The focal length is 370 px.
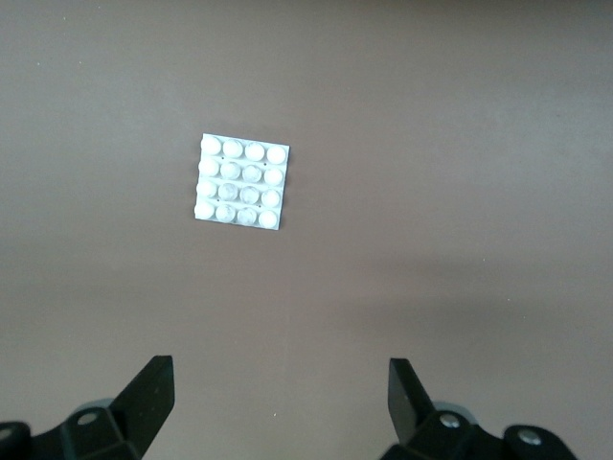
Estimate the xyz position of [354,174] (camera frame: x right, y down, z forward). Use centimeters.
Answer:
(6.9, -8.5, 56.0)

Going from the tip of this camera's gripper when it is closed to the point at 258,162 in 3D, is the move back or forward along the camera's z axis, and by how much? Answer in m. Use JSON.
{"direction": "forward", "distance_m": 0.385}

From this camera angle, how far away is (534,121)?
548 millimetres

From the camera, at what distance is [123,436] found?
11.2 centimetres

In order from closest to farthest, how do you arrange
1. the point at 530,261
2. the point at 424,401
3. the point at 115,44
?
the point at 424,401 → the point at 115,44 → the point at 530,261

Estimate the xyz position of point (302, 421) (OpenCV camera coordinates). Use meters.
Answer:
(-0.011, 0.319, 0.620)

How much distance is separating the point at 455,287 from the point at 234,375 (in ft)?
1.27

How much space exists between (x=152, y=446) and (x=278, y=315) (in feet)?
1.05

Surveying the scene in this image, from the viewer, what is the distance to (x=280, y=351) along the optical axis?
0.60 meters

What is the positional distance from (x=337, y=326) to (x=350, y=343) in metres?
0.04

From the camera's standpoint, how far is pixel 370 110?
54.6 centimetres

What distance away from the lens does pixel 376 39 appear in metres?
0.53

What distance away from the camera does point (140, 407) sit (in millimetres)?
120

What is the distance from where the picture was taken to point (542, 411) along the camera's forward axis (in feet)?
2.03

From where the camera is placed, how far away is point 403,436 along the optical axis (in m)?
0.12

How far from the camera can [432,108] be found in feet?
1.79

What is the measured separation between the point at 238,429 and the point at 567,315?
57.3cm

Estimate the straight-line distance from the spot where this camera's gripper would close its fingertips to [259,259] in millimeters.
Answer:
422

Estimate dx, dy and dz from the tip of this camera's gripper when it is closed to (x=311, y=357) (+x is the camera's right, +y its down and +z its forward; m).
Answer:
(0.015, 0.146, 0.440)

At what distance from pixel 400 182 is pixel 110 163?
440mm

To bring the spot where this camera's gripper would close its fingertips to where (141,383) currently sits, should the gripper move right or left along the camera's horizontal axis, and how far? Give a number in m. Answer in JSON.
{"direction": "left", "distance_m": 0.047}

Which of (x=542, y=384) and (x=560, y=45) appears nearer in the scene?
(x=560, y=45)

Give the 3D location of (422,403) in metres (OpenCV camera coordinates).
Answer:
(0.035, 0.053, 0.114)

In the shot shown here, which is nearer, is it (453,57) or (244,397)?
(453,57)

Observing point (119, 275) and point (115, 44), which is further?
point (119, 275)

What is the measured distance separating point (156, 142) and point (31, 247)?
26.2 centimetres

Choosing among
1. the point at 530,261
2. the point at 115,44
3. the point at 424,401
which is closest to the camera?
the point at 424,401
